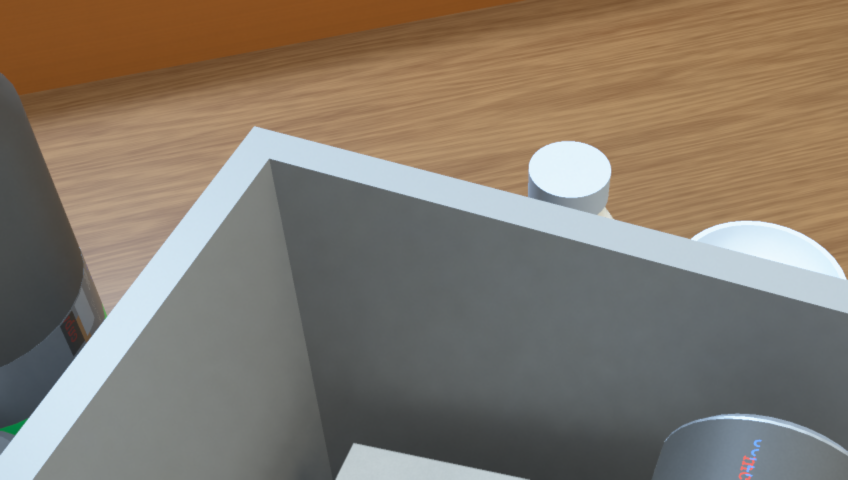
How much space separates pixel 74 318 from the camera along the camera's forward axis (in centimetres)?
41.9

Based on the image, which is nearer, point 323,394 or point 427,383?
point 427,383

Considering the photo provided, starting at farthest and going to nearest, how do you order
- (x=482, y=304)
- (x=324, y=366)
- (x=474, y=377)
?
(x=324, y=366)
(x=474, y=377)
(x=482, y=304)

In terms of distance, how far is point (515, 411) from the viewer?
1.373 ft

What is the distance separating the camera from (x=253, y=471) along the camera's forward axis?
1.404ft

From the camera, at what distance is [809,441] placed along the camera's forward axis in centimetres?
30.8

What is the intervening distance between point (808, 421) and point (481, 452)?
5.50 inches

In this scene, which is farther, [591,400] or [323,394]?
[323,394]

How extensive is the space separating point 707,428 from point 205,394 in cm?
16.3

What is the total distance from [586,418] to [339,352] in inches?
3.97

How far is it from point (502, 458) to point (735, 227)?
238 millimetres

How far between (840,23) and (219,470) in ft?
1.846

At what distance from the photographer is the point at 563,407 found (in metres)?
0.404

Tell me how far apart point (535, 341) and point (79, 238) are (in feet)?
1.201

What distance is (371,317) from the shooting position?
0.412 meters

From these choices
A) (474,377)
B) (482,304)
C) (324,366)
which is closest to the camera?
(482,304)

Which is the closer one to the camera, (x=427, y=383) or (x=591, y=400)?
(x=591, y=400)

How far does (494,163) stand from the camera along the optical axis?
68.4cm

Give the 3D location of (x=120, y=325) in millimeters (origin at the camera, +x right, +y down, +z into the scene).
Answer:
(-88, 25, 324)

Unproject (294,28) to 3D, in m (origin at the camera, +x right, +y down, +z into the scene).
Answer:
(-0.089, -0.146, 0.766)

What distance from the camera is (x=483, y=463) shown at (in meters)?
0.455

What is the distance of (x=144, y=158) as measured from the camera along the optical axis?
2.300 ft

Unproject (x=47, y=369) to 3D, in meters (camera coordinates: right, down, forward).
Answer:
(-0.140, 0.048, 0.414)
